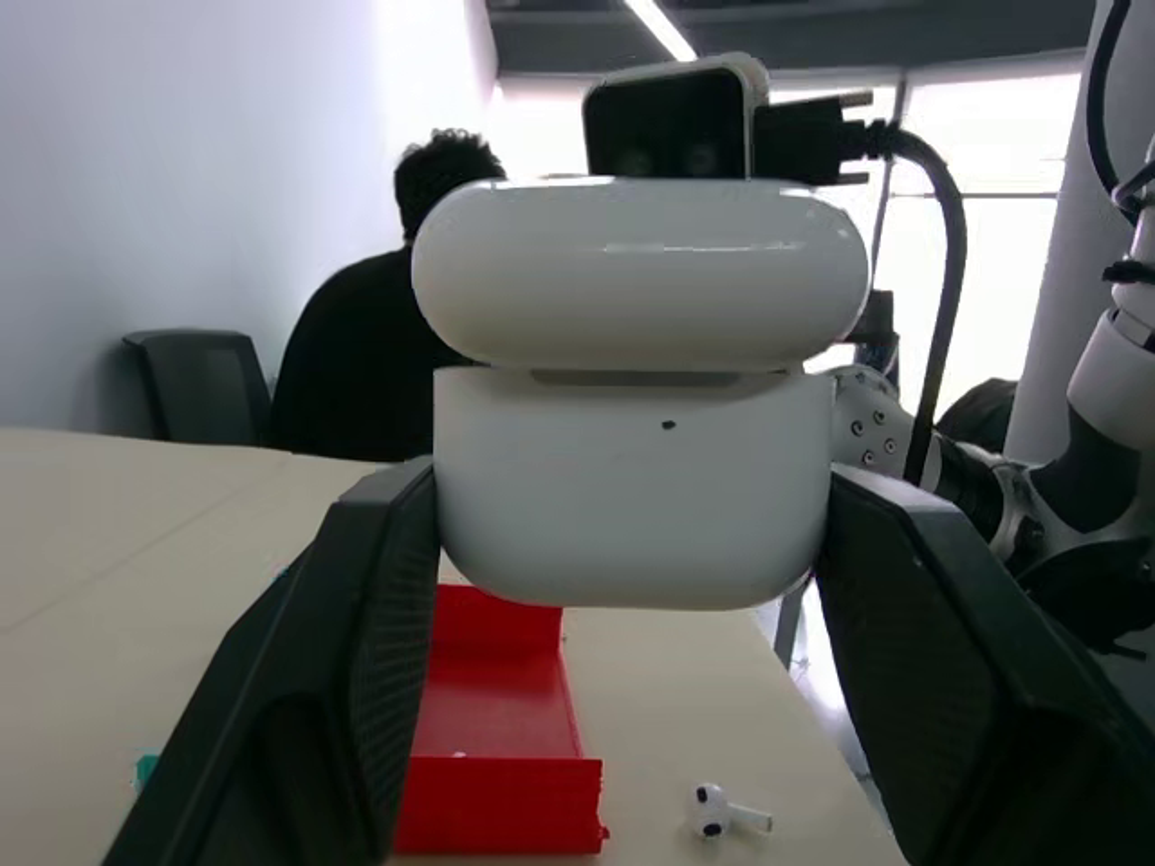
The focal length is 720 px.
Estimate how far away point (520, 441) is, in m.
0.086
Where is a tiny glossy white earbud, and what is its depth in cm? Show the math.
Location: (711, 812)
Edges: (690, 811), (764, 811)
Size in pixels = 764 − 690 = 74 px
True size ≈ 2.9 cm
Distance = focal length × true size ÷ size in pixels = 720 × 2.9 ÷ 74 = 28.2 cm
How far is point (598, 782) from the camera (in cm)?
24.2
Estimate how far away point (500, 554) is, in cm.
8.9
